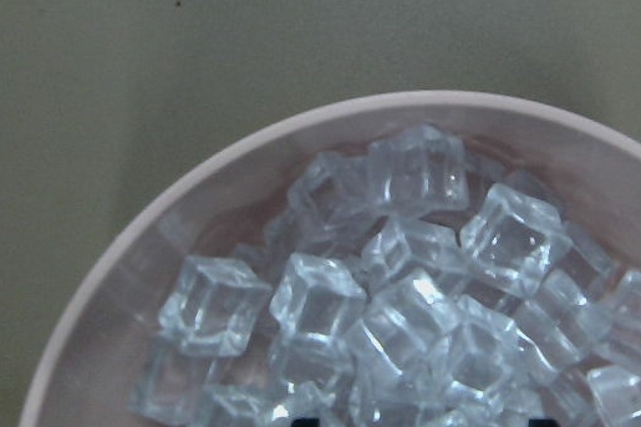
> Hey, how wide's the ice located at (214, 305)? (in cm) Round it.
3
> Say the depth of the ice located at (214, 305). (in cm) Round it.
17
